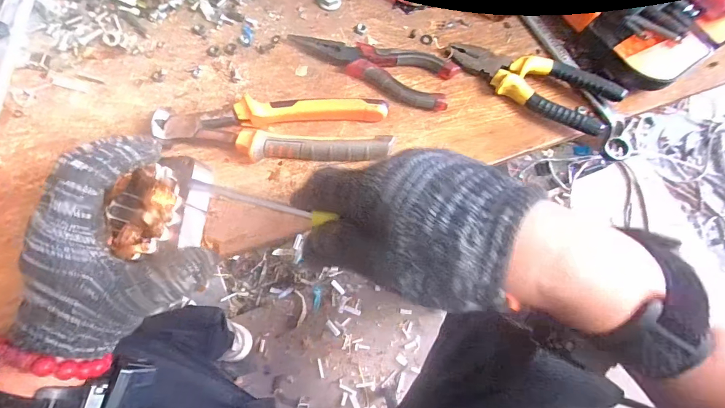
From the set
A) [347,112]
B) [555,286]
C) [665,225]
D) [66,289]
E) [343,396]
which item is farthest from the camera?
[665,225]

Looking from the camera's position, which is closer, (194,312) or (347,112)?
(347,112)

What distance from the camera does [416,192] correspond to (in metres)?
0.176

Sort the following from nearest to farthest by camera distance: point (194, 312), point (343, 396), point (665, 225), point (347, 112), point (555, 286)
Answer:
point (555, 286), point (347, 112), point (194, 312), point (343, 396), point (665, 225)

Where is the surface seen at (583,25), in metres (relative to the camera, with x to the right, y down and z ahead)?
(0.203, -0.164, 0.349)

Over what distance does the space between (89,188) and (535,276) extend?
0.257 meters

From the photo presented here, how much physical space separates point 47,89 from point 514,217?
1.332 ft

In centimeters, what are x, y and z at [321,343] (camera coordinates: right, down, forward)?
(-10.2, 34.3, 93.5)

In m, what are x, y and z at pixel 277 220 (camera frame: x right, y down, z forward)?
(-0.072, 0.014, 0.322)

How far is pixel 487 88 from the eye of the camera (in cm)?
35.9

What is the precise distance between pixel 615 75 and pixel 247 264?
35.36 inches

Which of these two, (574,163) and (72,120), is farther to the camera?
(574,163)

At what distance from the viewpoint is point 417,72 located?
1.189 ft

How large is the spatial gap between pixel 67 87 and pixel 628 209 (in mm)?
1262

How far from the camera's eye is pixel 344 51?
35.3 cm

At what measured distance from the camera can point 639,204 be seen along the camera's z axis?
1.087 meters

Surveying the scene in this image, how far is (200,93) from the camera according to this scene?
34.7cm

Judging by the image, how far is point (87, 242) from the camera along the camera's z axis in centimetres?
23.6

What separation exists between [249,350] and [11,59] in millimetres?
756

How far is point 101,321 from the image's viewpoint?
9.47 inches

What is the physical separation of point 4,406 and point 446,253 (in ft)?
0.909

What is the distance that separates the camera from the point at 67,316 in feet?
0.769

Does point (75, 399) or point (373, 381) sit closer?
point (75, 399)
